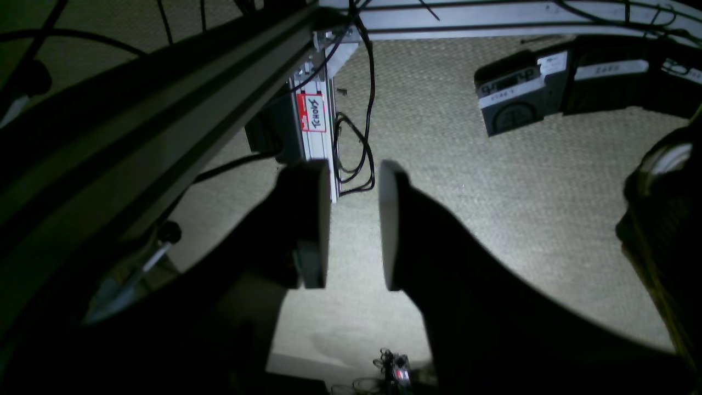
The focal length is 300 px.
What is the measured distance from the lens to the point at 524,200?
0.689 m

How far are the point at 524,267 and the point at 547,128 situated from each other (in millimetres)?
426

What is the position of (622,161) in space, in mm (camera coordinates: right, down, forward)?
(539, -74, 592)

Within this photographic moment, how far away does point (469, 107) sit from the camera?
22.57 inches

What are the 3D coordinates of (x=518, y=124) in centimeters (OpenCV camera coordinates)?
(30.1, -13.3, 54.0)

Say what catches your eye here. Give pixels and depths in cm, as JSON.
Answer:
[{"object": "labelled rail", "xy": [315, 117], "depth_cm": 57.4}]

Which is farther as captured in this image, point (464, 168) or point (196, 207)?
point (196, 207)

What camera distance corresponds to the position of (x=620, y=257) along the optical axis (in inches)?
29.45

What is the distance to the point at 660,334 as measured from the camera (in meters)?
0.918

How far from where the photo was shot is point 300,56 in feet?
1.308

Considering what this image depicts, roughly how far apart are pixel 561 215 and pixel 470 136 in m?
0.312

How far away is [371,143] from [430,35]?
25.0 cm

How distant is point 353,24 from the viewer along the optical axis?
458mm

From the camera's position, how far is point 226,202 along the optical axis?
889 mm

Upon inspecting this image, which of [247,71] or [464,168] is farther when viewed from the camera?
[464,168]

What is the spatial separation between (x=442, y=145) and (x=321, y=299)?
0.751m

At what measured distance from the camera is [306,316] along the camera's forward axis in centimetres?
121.4

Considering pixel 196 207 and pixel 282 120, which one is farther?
pixel 196 207
